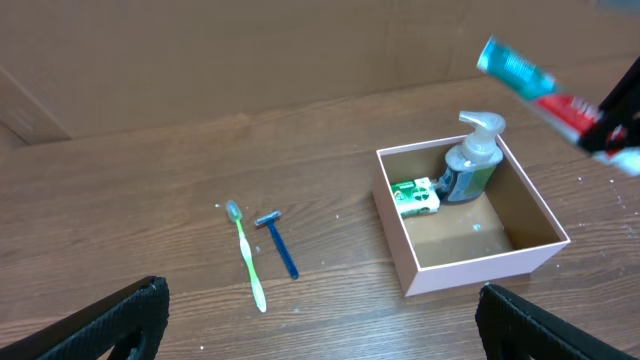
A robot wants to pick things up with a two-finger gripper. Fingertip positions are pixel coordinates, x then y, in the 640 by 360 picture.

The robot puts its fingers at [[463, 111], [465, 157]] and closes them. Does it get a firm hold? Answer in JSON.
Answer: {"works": true}

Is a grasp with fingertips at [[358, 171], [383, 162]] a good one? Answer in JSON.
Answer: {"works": false, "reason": "finger_hits_object"}

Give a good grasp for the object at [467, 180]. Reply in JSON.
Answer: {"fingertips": [[380, 226], [409, 219]]}

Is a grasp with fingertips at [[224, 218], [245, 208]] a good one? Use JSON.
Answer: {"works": true}

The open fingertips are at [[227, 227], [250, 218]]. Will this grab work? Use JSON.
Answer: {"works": false, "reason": "slips"}

